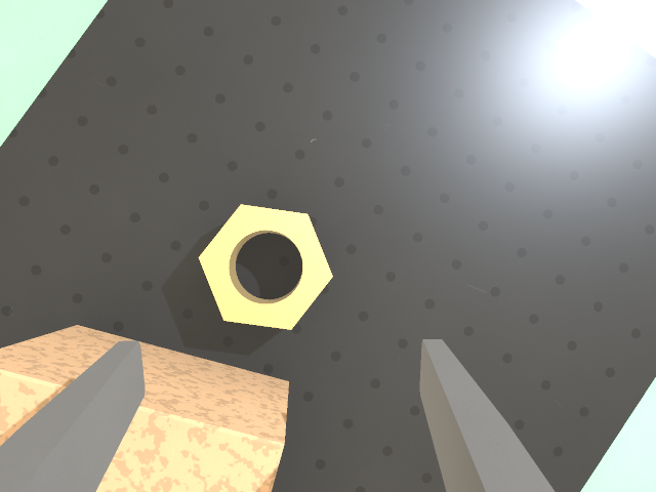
Question: pointing line of jaws within 1 cm of the nut
True or false?
Answer: false

Question: How far is it, along the gripper's heading, from the fingertips to the nut?
Answer: 6.1 cm

Question: What would it take, sideways and vertically, for the arm to point at the spot at (373, 160)?
Answer: 2.8 cm right; 3.3 cm up

Question: Is the spot at (335, 328) left or right of the robot hand?
Answer: right

Question: Tell me whether the jaws would still fall short of the spot at (373, 160) once pushed 13 cm along their axis. True or false?
Answer: false

Question: Along the approach vector, what's the offset from the TCP to the spot at (134, 207)?
Answer: 8.6 cm

Question: Alignment to the spot at (134, 207), two components please: lateral and vertical.
Answer: 5.9 cm left; 1.7 cm up

